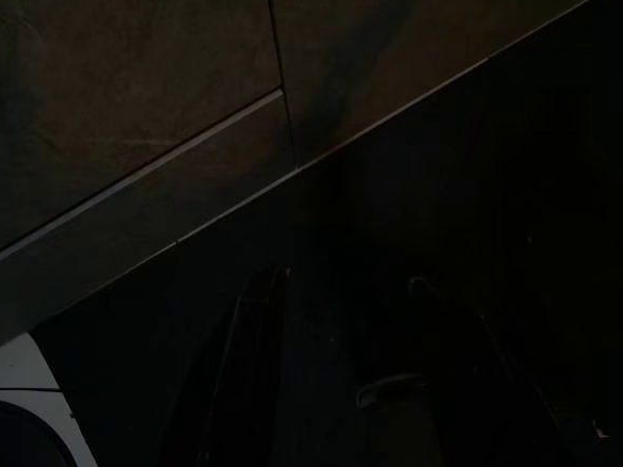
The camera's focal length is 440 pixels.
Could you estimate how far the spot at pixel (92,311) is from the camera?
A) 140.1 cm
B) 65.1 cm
B
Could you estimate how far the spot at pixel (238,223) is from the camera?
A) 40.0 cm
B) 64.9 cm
B
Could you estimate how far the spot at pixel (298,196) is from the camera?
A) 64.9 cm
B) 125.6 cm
A
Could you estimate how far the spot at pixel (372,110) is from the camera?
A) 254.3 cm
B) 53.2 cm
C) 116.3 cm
B
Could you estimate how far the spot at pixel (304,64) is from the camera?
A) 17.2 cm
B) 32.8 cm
B
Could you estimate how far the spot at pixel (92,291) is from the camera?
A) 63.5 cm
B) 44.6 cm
A
